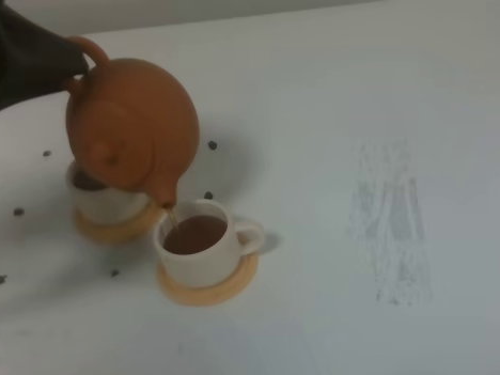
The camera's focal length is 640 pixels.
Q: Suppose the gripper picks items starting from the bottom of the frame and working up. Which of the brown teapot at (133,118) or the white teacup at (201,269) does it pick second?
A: the brown teapot
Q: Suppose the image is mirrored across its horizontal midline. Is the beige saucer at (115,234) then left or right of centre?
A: left
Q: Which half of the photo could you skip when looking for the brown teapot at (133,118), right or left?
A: right
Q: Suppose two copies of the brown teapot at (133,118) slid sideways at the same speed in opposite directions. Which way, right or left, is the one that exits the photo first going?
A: left
